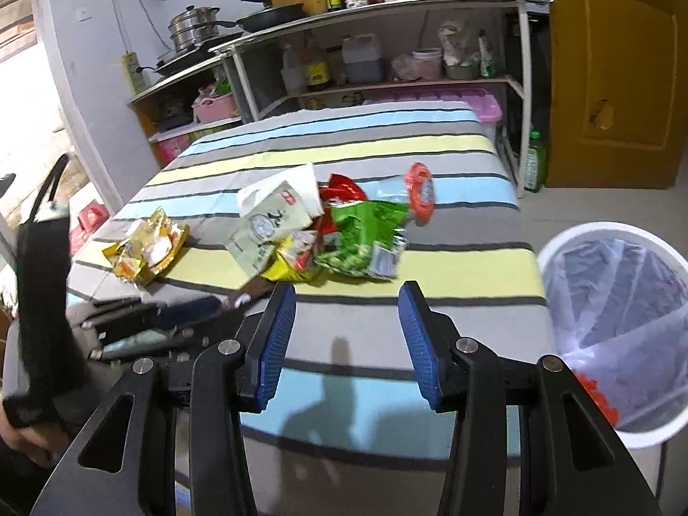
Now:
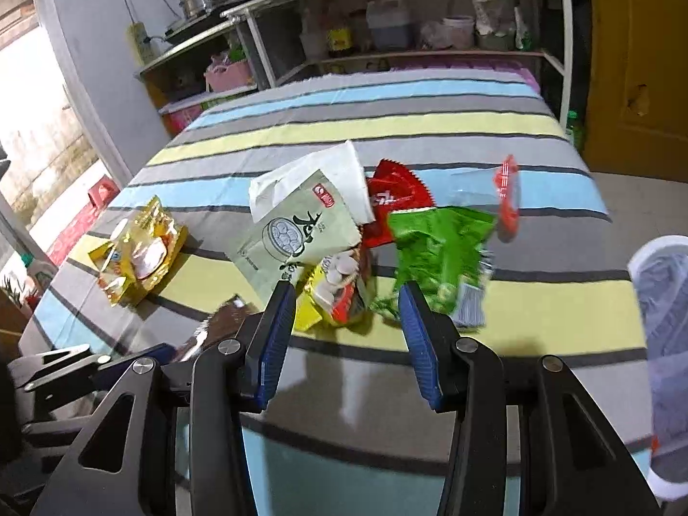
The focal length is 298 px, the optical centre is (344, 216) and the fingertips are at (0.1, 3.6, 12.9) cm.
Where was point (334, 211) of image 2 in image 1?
[294, 207]
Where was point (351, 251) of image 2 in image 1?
[308, 232]
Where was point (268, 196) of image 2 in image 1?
[251, 200]
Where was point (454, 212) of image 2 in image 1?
[377, 204]
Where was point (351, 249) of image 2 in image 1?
[306, 229]
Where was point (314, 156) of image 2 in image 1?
[284, 173]
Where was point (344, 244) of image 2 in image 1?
[300, 226]
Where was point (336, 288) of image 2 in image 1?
[299, 250]
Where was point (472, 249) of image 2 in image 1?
[389, 228]
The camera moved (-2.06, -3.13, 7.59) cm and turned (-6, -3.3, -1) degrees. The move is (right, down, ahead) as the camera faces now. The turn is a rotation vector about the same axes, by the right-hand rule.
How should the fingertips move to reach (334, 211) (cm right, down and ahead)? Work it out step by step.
Match in image 1: (294, 207)
Lens distortion: small
Corrected for the turn = (294, 207) rotated by (6, 3.3, 1) degrees = (312, 175)
Shift in y = 175 - 211 = -36 px
Pixels from centre = 175 - 216 = -41 px
Depth = (focal length × move down - pixels from centre × move ahead) / shift = (298 × (-3.13) - (-41) × 7.59) / (-36) = (-932.74 - (-311.19)) / (-36) = -621.55 / (-36) = 17.3 cm
Right of the camera = (x - centre x) × depth / focal length = (334 - 344) × 17.3 / 298 = -0.6 cm
Down from the camera = (y - centre y) × depth / focal length = (211 - 216) × 17.3 / 298 = -0.3 cm
From the fingertips = (right, down, depth) - fingertips = (-0.6, -0.3, 17.3) - (0.1, 3.6, 12.9) = (-0.7, -3.9, 4.4) cm
Between the fingers? no
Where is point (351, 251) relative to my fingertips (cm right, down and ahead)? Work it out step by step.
Match in image 1: (308, 232)
Lens distortion: small
Corrected for the turn = (308, 232) rotated by (6, 3.3, 1) degrees = (325, 200)
Shift in y = 200 - 251 = -51 px
Pixels from centre = 200 - 216 = -16 px
Depth = (focal length × move down - pixels from centre × move ahead) / shift = (298 × (-3.13) - (-16) × 7.59) / (-51) = (-932.74 - (-121.44)) / (-51) = -811.3 / (-51) = 15.9 cm
Right of the camera = (x - centre x) × depth / focal length = (351 - 344) × 15.9 / 298 = 0.4 cm
Down from the camera = (y - centre y) × depth / focal length = (251 - 216) × 15.9 / 298 = 1.9 cm
From the fingertips = (right, down, depth) - fingertips = (0.4, 1.9, 15.9) - (0.1, 3.6, 12.9) = (0.3, -1.7, 3.0) cm
Between the fingers? no
